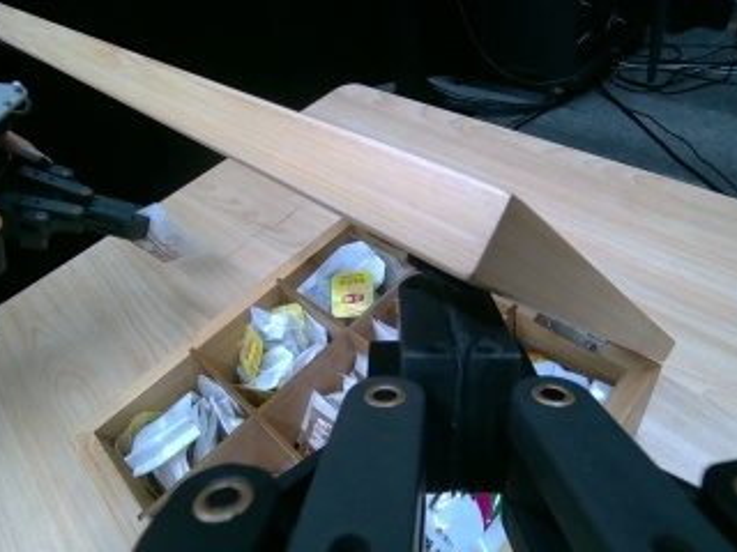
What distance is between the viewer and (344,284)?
0.34 metres

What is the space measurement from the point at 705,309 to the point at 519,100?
5.103 feet

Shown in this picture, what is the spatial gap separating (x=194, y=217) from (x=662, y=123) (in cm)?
154.1

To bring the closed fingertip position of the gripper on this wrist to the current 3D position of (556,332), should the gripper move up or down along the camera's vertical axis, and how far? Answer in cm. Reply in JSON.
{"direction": "down", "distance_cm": 2.4}

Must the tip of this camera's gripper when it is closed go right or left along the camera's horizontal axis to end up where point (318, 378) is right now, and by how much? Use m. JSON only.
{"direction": "left", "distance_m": 0.044}

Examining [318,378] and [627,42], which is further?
[627,42]

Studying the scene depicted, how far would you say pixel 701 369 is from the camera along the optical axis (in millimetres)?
306

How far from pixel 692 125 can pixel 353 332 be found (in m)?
1.64

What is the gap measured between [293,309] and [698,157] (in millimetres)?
1500

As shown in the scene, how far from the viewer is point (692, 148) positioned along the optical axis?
1.42 metres

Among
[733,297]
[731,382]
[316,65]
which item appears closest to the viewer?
[731,382]

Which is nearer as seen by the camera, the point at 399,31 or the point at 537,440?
the point at 537,440

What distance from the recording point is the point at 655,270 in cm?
36.6

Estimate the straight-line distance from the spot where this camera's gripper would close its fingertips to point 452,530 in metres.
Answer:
0.16

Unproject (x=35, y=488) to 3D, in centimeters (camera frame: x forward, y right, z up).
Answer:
(36.1, -23.2, -14.9)

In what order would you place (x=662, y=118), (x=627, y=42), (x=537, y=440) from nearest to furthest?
(x=537, y=440) < (x=662, y=118) < (x=627, y=42)

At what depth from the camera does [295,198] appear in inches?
20.68

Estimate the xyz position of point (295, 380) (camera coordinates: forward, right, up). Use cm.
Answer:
(28.7, -4.1, -6.0)

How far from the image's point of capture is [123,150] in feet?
3.50

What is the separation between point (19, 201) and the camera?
353mm

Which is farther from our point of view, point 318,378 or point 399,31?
point 399,31

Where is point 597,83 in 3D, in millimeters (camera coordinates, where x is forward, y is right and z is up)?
(1736, 820, 687)

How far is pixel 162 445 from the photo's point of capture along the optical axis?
10.78 inches

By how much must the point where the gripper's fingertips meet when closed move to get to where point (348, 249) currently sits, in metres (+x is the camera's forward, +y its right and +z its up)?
(0.233, -0.028, 0.025)

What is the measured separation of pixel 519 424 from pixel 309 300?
0.871 feet

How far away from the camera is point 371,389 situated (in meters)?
0.07

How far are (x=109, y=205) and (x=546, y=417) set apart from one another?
0.40 meters
